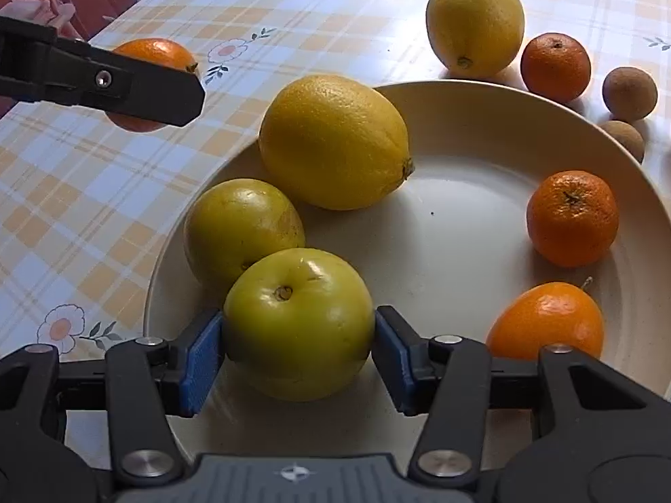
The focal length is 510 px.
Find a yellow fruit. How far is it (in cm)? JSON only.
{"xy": [473, 12], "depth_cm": 22.6}
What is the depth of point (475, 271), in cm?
18.1
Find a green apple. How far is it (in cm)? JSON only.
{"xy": [300, 309], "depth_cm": 12.2}
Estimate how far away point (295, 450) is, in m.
0.154
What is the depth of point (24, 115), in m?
0.399
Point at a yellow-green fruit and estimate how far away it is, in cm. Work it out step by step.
Location: (334, 141)
Endpoints: (261, 155), (406, 128)
Apparent size = sqrt((406 - 261)^2 + (155 - 128)^2) = 147 px
Actual size: about 5.8 cm
Depth = focal length * actual size / apparent size = 510 * 5.8 / 147 = 20.1 cm
